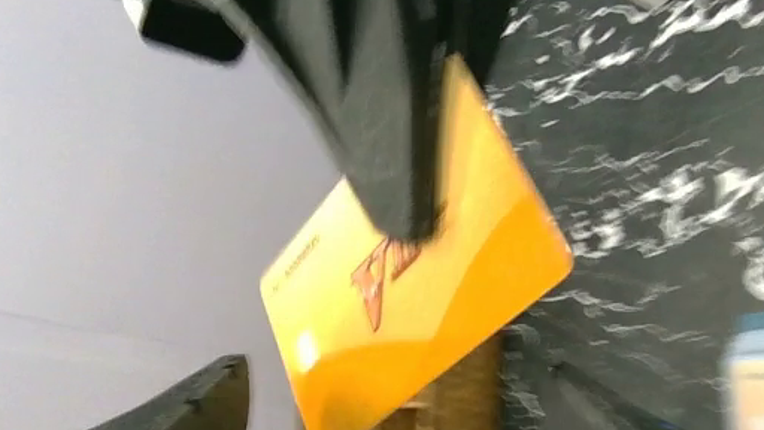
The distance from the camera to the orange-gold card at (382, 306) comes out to five inches.
